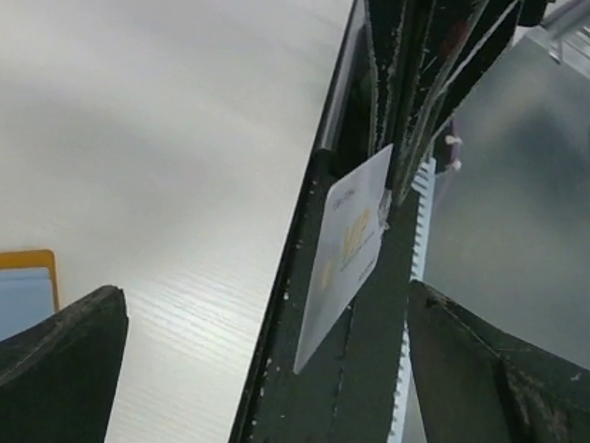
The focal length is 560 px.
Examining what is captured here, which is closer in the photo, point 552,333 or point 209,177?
point 209,177

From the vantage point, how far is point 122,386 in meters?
0.36

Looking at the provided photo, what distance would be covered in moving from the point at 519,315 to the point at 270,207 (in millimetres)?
283

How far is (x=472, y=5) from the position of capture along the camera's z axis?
0.526ft

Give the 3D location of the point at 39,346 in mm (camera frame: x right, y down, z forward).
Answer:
(-46, 22, 96)

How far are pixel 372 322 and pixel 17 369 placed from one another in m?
0.41

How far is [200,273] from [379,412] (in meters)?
0.18

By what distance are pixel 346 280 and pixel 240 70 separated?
365mm

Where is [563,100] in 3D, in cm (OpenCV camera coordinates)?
(35.5, -16.0, 75.9)

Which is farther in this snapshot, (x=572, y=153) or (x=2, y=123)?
(x=572, y=153)

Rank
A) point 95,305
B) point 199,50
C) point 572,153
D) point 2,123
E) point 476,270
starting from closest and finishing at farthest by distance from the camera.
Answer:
point 95,305
point 2,123
point 199,50
point 476,270
point 572,153

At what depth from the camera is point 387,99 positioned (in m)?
0.18

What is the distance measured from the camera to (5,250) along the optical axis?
0.35 meters

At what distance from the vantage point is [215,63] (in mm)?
495

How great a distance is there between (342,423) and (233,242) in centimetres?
16.3

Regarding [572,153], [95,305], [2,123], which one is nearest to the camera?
[95,305]

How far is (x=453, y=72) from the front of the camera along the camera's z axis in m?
0.18

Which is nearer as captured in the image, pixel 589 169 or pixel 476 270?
pixel 476 270

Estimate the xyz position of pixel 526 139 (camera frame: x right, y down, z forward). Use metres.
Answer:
(0.276, -0.098, 0.684)

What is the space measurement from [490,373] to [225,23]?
0.48 meters

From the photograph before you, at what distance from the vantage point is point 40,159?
1.264ft

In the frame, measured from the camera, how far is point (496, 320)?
21.64 inches

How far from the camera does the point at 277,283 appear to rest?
455mm
